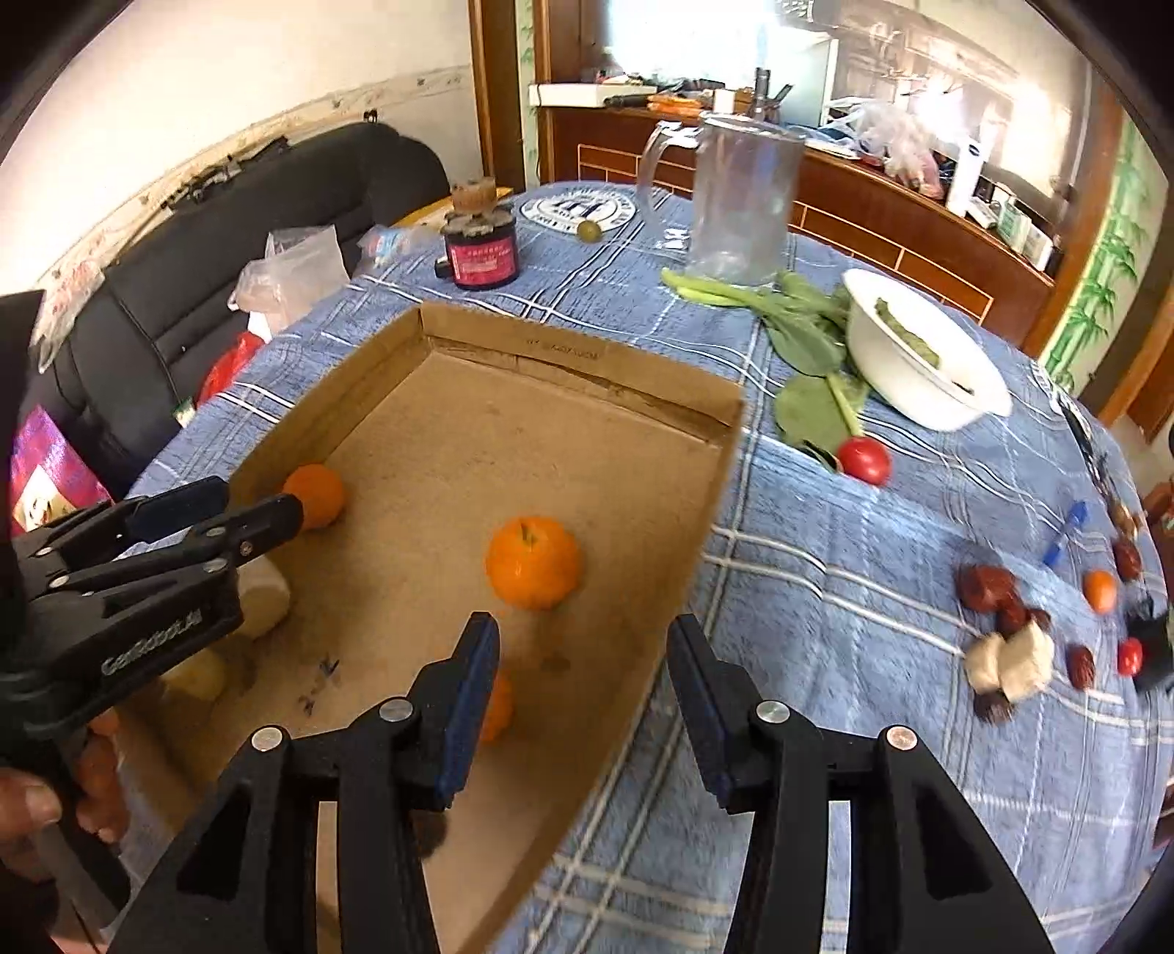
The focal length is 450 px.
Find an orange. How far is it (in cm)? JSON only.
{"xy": [532, 561], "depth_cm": 15.9}
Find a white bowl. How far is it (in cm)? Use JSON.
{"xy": [927, 392], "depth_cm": 21.0}
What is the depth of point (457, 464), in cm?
22.0
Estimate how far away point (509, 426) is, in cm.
23.4
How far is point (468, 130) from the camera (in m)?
1.02
